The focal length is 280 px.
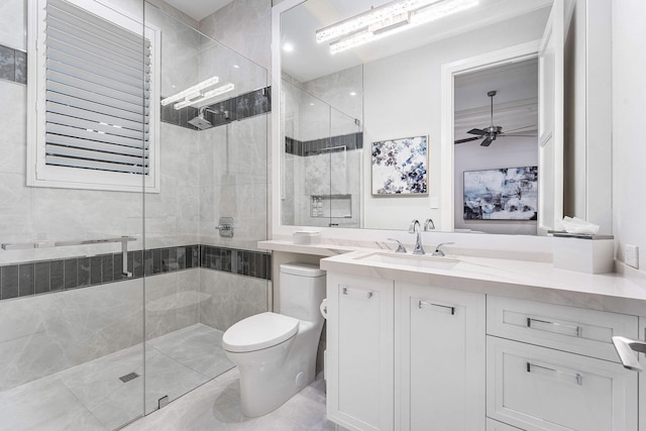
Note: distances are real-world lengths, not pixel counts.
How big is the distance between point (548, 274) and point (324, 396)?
142cm

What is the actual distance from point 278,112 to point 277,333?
168 centimetres

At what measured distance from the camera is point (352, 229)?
195 centimetres

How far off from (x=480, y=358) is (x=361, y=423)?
25.8 inches

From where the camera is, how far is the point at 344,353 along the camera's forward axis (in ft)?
4.45

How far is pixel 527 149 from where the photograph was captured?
141cm

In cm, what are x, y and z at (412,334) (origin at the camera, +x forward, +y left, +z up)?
(117, -37, -50)

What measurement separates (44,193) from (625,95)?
291cm

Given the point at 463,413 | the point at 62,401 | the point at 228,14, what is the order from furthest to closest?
1. the point at 228,14
2. the point at 62,401
3. the point at 463,413

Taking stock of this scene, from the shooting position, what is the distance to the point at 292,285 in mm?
1907

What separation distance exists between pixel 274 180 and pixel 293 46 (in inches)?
42.1

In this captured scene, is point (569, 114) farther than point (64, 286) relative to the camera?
No

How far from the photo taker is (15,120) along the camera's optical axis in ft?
5.31

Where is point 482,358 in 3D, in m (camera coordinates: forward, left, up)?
(1.02, -0.59, -0.52)

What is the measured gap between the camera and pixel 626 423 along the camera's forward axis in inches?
32.1

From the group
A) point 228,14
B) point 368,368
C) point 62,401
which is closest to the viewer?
point 368,368

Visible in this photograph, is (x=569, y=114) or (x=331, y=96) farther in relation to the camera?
(x=331, y=96)

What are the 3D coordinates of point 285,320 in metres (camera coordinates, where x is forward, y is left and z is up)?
(1.74, 0.24, -0.65)

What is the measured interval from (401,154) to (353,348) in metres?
1.16

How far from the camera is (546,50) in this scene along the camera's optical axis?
1376mm

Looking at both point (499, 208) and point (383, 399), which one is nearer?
point (383, 399)

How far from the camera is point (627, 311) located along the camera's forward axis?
0.80 meters

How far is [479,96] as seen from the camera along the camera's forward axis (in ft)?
5.03
